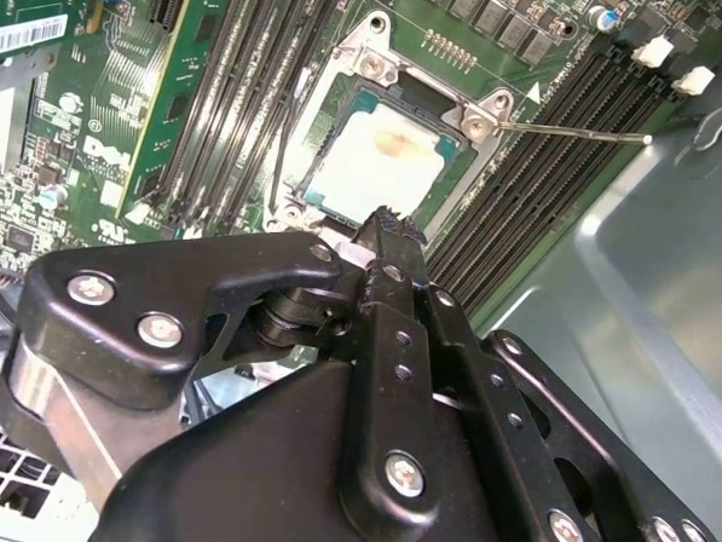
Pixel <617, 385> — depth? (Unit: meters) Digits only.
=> 0.17
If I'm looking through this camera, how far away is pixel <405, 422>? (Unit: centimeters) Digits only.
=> 7
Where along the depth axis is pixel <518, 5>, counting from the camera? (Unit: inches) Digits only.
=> 7
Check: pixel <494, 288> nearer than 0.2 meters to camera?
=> no
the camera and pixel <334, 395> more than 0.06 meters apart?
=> yes
